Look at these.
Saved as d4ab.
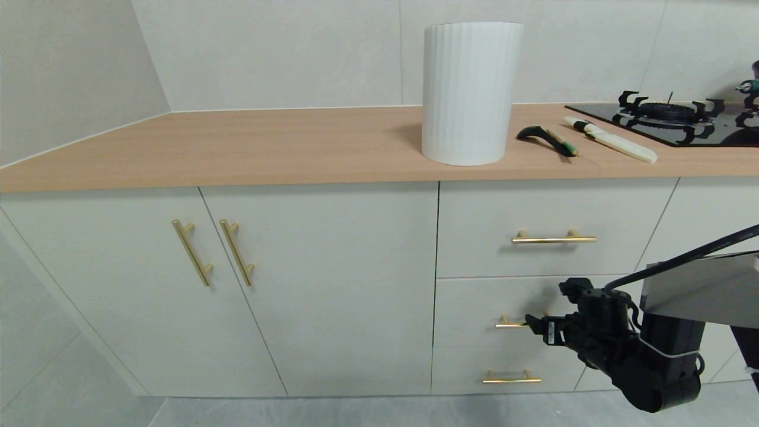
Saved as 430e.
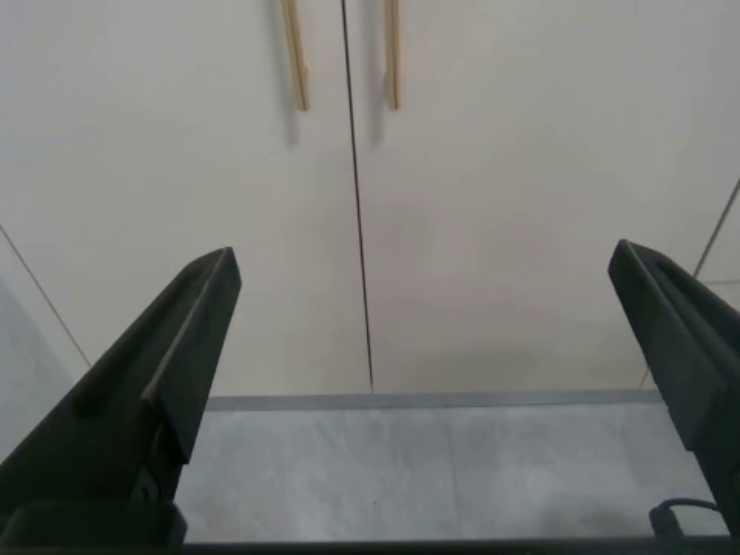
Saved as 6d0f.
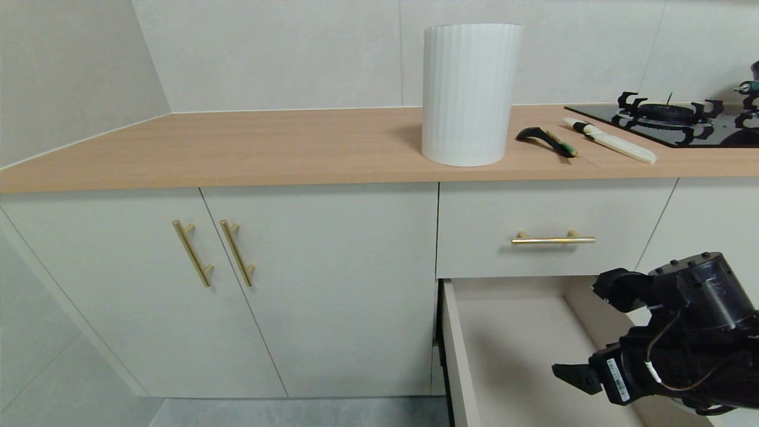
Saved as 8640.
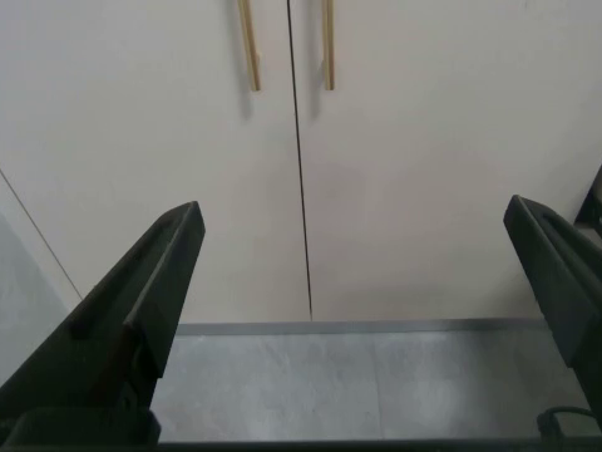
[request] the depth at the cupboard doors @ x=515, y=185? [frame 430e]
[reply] Around 50.5 cm.
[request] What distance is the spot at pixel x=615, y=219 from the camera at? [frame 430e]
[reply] 52.8 cm from the camera.
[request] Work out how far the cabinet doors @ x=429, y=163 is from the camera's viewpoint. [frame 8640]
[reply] Roughly 51.1 cm.
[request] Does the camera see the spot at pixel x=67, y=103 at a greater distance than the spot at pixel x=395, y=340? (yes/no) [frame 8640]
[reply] No
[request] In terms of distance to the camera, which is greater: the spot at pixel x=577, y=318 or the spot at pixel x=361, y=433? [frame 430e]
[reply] That's the spot at pixel x=361, y=433.
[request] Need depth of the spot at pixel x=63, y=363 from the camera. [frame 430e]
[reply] 70.0 cm from the camera.
